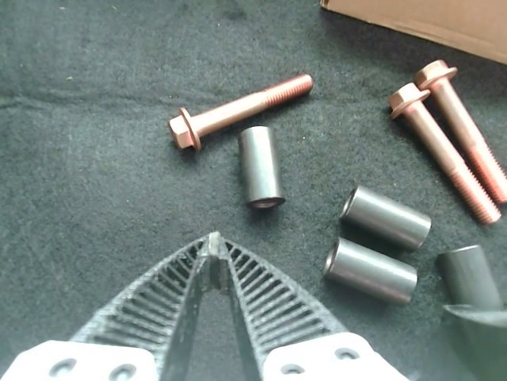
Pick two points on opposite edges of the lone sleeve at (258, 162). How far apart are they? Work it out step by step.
True size ≈ 3.5 cm
Opposite edges: (252, 127), (266, 207)
Size in the image = √((266 - 252)² + (207 - 127)²) = 81 px
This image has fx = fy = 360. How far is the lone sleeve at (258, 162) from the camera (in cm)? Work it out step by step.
Depth = focal length × true size / size in the image = 360 × 3.5 / 81 = 15.6 cm
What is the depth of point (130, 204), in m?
0.15
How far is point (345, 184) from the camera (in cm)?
16.2
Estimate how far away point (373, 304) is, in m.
0.15
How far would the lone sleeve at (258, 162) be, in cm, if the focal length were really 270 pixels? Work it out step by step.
Depth = focal length × true size / size in the image = 270 × 3.5 / 81 = 11.7 cm
